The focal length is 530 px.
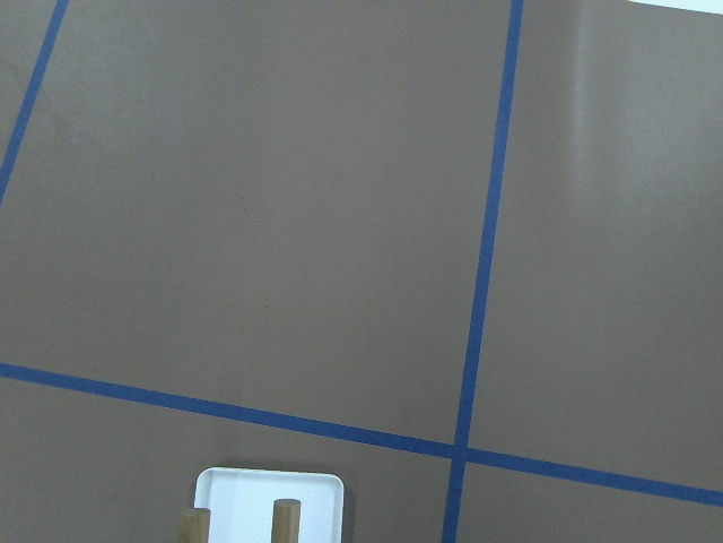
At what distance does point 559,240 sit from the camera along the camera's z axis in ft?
1.369

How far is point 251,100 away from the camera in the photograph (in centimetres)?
44.6

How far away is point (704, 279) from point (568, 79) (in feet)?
0.642

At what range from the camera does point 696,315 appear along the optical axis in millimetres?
404

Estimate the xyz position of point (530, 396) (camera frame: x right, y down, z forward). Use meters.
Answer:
(0.126, 0.091, 0.394)

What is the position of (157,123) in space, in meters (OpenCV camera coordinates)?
(-0.172, -0.127, 0.443)

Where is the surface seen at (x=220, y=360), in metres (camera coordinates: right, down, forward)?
(-0.108, 0.066, 0.403)

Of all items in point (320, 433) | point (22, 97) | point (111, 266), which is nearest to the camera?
point (320, 433)

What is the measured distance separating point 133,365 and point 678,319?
0.420 m

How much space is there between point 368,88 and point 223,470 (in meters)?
0.325

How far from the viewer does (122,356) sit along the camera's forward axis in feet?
1.329

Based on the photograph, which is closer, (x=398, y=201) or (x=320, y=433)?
(x=320, y=433)

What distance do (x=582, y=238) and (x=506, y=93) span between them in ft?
0.449

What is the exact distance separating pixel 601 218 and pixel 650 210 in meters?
0.040

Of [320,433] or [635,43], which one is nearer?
[320,433]

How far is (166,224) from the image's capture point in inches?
16.74

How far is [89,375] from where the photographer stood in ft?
1.322

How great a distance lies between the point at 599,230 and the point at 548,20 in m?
0.190

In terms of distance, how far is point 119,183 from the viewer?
433mm

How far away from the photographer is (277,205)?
1.401 feet

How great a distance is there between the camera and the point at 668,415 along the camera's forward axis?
39.0 cm

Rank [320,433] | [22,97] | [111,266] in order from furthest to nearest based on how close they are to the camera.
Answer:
[22,97] → [111,266] → [320,433]

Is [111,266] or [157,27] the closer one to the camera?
[111,266]
